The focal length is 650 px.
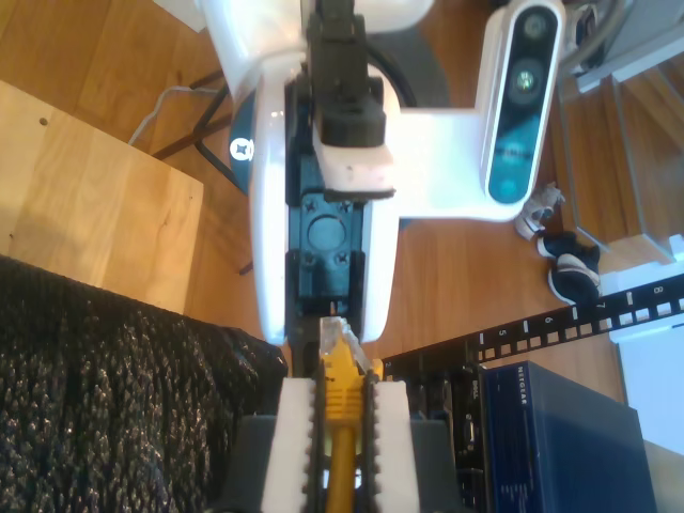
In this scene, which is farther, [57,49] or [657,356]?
[657,356]

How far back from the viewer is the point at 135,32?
183.9 cm

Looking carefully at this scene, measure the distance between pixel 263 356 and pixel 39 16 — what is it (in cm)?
141.1

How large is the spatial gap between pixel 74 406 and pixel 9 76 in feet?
4.35

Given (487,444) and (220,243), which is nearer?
(487,444)

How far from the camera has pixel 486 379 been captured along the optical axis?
54.5cm

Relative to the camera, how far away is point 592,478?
540 mm

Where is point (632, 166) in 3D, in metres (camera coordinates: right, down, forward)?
(1.640, -0.512, 3.813)

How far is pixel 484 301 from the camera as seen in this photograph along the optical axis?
2.93 meters

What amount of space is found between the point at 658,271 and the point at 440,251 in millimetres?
1749

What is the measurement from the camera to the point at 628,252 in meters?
3.76

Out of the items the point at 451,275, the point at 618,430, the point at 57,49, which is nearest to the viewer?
the point at 618,430

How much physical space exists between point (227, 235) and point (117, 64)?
1.775ft

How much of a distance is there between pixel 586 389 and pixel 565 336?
8.1 centimetres

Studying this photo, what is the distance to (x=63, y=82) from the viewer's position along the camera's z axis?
1.63m

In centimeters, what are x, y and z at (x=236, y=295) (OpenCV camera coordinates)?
(-31.2, 11.4, 179.3)

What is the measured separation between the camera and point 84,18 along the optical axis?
5.670 ft

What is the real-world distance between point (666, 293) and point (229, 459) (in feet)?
1.22

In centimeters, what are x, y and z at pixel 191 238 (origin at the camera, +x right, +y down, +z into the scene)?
(-17.1, -1.7, 70.5)

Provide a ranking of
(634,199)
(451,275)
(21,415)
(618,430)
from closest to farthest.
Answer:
(21,415), (618,430), (451,275), (634,199)

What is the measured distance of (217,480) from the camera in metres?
0.54

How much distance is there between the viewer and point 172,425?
520mm

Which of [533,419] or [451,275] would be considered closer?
[533,419]
